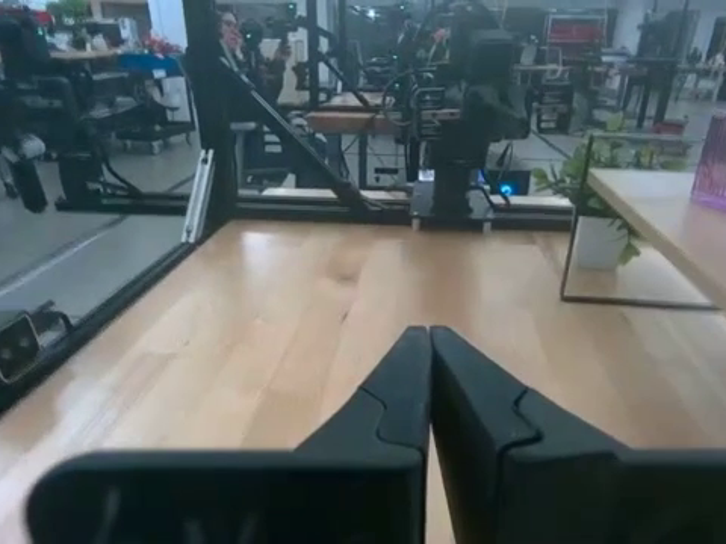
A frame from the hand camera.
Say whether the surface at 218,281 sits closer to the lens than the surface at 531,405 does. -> No
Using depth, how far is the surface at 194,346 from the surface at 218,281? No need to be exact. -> I get 135 millimeters.
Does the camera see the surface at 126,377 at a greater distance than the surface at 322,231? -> No
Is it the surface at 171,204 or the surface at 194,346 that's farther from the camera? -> The surface at 171,204 is farther.
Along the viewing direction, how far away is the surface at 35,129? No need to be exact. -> Close to 766 millimeters.
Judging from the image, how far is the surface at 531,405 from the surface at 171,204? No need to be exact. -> I'd say 799 millimeters.
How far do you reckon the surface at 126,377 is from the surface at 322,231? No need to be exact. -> roughly 372 millimeters
